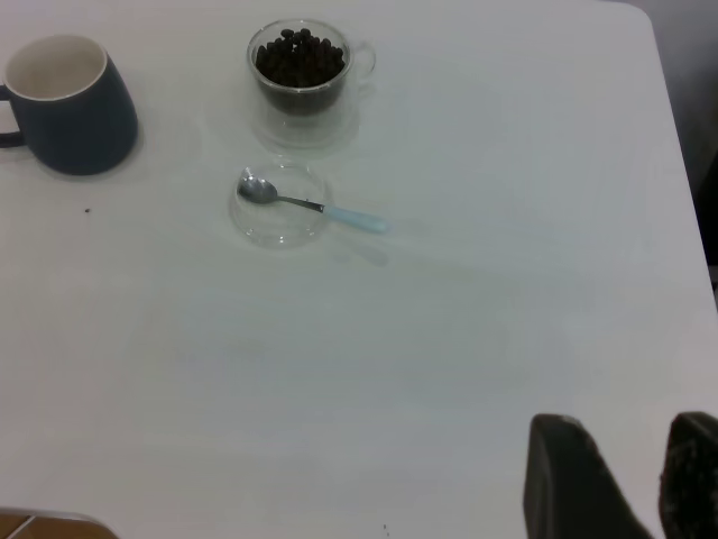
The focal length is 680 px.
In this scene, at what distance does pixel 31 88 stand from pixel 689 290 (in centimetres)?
53.7

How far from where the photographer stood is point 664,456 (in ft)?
1.542

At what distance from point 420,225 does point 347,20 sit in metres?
0.262

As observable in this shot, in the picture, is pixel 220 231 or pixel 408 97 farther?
pixel 408 97

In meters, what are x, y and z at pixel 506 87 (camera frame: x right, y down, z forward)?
(0.146, -0.180, 0.655)

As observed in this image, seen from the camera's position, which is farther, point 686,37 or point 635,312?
point 686,37

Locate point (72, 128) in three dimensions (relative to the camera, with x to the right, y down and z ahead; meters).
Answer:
(-0.217, -0.114, 0.532)

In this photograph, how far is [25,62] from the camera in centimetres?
54.0

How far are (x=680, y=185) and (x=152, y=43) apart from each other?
1.672 ft

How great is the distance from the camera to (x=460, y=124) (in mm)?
628

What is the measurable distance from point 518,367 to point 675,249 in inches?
6.94

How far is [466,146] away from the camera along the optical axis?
614 mm

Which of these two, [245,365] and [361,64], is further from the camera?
[361,64]

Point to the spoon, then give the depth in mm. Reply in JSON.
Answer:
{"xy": [309, 203], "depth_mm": 575}

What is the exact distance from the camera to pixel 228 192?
0.580 meters

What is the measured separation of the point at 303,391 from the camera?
48.8 centimetres

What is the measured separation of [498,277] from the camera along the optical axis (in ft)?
1.778

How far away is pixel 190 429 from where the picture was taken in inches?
18.55
